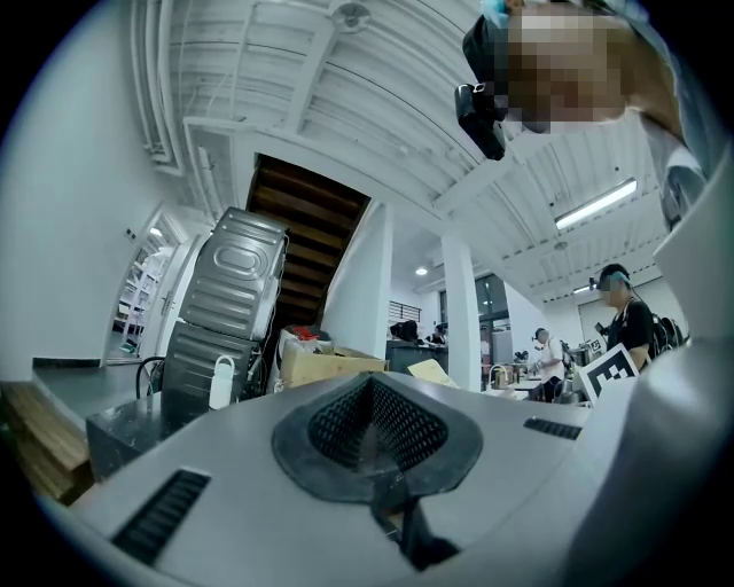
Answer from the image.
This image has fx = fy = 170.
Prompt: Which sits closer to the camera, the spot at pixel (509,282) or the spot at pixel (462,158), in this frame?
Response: spot at pixel (462,158)

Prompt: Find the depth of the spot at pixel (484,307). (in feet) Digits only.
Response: 20.1

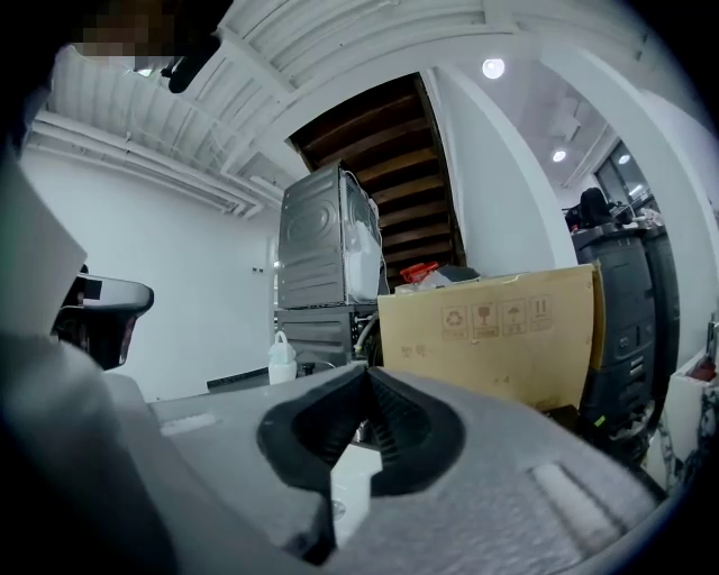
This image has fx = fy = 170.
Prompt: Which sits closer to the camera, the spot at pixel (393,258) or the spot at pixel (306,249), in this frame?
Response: spot at pixel (306,249)

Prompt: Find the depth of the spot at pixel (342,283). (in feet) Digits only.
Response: 2.5

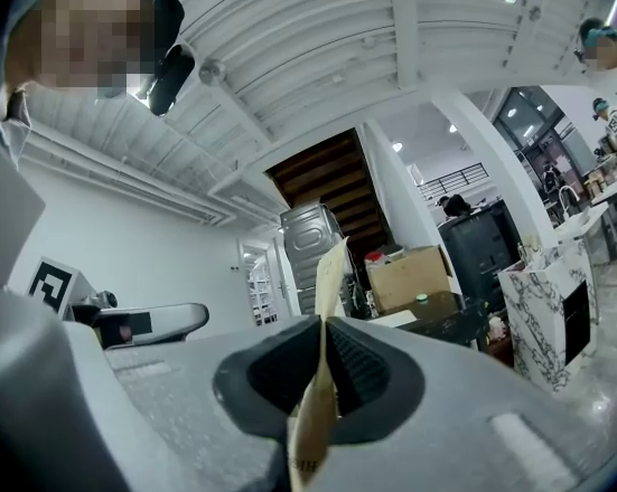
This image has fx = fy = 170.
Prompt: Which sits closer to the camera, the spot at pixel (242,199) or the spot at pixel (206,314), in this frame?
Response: spot at pixel (206,314)

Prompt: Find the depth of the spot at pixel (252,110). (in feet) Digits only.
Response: 4.6

